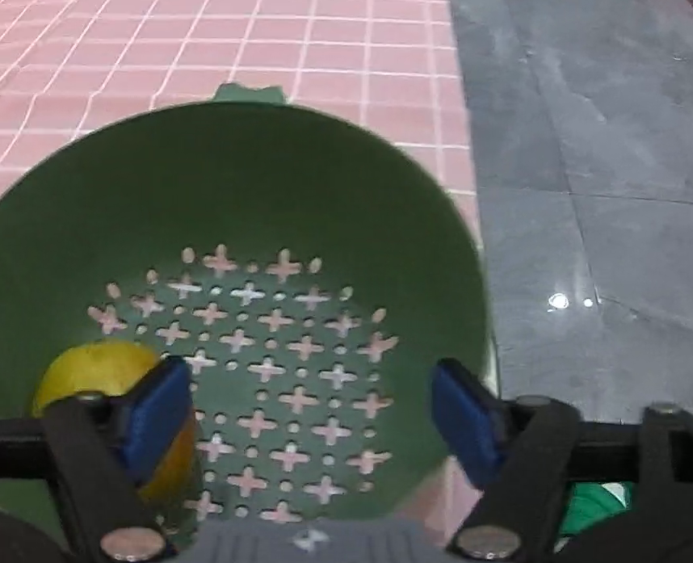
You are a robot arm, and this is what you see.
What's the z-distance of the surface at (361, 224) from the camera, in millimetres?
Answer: about 257 millimetres
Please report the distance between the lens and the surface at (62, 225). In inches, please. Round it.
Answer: about 9 inches
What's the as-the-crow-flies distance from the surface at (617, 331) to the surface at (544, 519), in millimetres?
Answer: about 771 millimetres
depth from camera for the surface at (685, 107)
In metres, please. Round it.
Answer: about 1.05 metres
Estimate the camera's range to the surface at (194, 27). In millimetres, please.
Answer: about 435 millimetres
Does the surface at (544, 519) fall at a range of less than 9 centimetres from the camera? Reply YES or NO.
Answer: YES
